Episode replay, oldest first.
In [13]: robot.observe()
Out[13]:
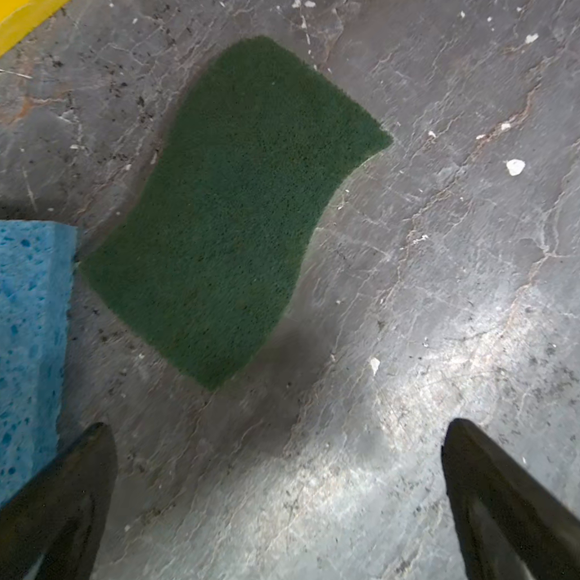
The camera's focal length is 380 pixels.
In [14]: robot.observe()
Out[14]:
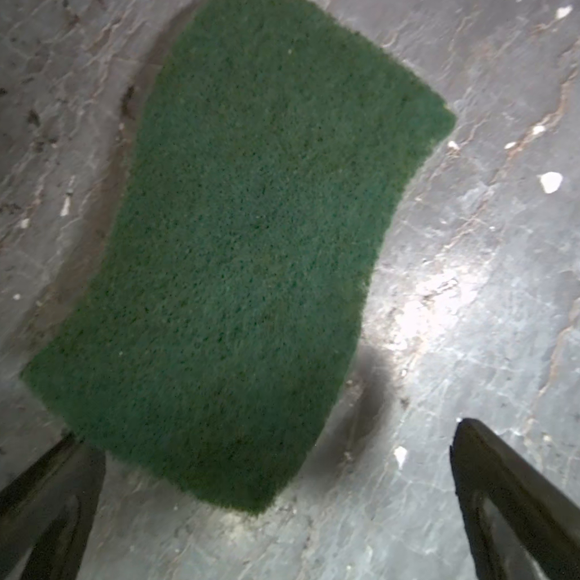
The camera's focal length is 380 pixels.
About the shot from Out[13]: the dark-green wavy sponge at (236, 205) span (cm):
11.1
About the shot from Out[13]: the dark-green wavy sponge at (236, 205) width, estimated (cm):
6.3
